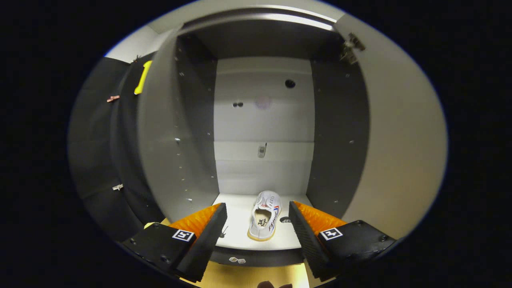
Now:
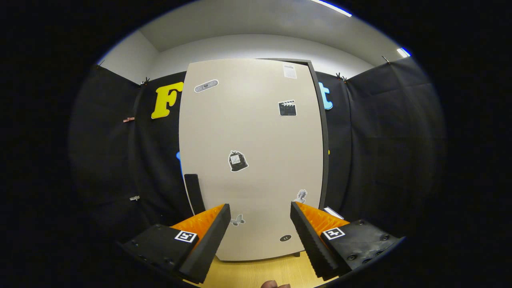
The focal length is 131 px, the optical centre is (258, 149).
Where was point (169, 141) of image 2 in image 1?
hidden
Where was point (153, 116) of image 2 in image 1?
[136, 91]
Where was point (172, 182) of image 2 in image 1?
hidden
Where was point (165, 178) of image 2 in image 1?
hidden
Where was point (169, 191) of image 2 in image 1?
hidden
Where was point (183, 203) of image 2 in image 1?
hidden
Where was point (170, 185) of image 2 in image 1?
hidden
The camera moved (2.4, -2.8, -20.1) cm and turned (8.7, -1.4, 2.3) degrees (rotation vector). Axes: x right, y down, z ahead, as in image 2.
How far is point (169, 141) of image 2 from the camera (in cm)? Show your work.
Match in image 1: hidden, so can't triangulate
Estimated depth ≈ 79.4 cm
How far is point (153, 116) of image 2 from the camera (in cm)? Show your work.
Match in image 1: (136, 91)
Lens distortion: too large to triangulate
Estimated depth ≈ 77.1 cm
